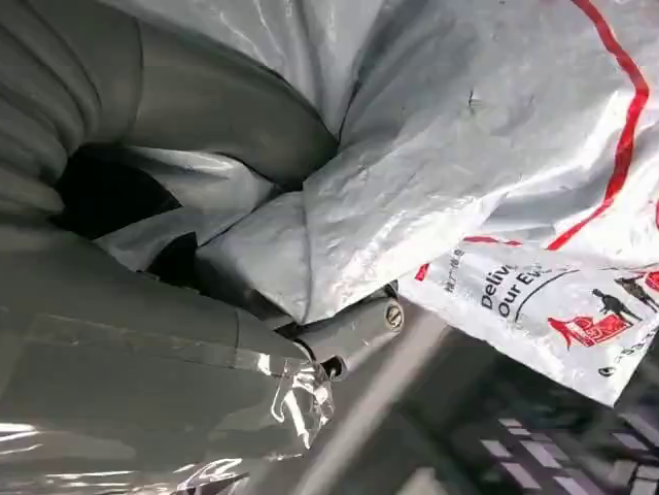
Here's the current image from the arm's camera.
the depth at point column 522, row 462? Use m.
2.659
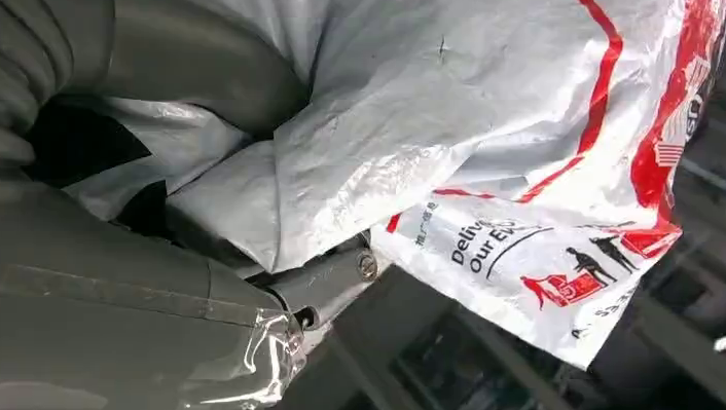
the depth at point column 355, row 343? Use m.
2.732
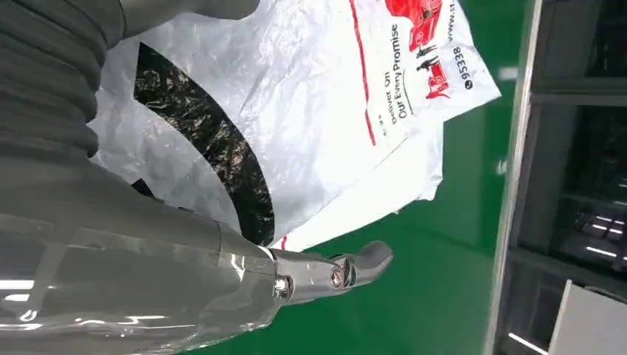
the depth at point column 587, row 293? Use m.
2.360
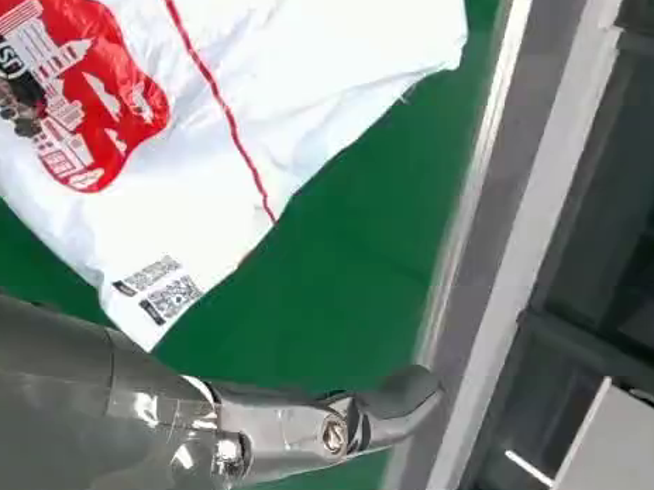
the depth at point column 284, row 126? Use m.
0.391
